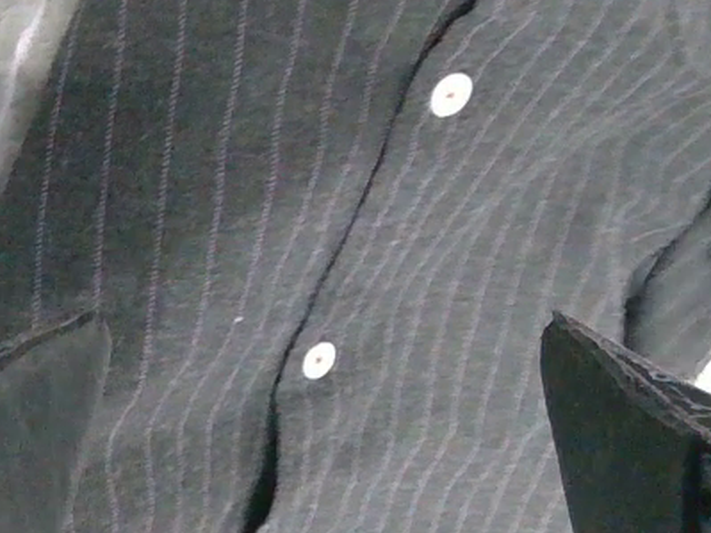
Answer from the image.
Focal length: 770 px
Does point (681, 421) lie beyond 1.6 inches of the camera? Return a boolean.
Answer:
True
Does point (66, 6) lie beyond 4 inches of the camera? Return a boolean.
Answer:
True
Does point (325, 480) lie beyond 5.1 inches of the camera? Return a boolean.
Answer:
True
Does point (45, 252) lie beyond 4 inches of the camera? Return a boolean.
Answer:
True
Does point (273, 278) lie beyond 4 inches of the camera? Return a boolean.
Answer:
True
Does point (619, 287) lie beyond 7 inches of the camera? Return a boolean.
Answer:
True
